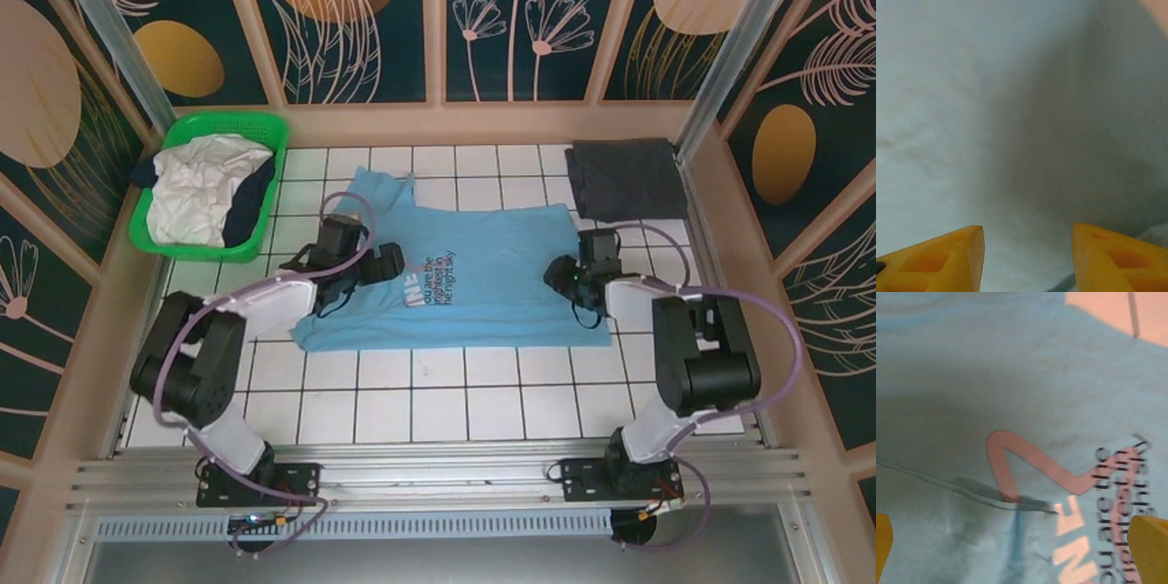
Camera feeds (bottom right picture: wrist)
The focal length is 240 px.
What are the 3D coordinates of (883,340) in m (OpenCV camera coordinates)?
(-0.092, -0.065, 0.153)

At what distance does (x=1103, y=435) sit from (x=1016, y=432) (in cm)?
8.1

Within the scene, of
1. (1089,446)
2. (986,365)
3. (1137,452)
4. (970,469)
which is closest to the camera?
(970,469)

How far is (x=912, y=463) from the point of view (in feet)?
0.475

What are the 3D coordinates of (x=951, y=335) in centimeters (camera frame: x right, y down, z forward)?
(-5.2, -7.6, 17.4)

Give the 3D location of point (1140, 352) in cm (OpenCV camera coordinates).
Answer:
(12.3, -8.9, 25.7)

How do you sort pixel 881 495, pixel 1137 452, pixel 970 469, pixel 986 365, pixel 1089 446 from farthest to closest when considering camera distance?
pixel 1137 452, pixel 1089 446, pixel 986 365, pixel 970 469, pixel 881 495

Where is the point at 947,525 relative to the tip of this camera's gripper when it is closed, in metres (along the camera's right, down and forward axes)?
(-0.041, 0.020, 0.052)

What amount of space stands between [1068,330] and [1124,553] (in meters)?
0.196

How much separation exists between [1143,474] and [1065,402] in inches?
3.82

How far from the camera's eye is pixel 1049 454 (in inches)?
7.31

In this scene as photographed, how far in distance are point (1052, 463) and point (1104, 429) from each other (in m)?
0.063

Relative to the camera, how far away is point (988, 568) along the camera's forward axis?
0.489ft

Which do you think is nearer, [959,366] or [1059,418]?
[959,366]

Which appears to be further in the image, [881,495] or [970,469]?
[970,469]

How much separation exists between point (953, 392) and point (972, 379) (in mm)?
18

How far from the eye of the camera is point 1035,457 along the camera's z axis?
0.180 metres

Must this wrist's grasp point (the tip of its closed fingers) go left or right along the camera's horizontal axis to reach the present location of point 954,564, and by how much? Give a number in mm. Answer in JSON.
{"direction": "left", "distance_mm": 36}

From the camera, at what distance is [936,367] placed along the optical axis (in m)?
0.164

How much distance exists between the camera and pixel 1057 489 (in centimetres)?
18.1

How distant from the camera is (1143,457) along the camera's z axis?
0.737ft

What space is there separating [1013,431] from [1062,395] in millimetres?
57

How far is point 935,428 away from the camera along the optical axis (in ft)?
0.509

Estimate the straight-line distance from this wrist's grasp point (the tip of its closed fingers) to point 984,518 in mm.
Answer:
67

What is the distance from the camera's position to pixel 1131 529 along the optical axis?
0.095 metres

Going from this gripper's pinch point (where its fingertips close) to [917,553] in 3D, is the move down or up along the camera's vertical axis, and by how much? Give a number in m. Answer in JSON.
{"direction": "down", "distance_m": 0.033}

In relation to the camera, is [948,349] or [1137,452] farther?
[1137,452]
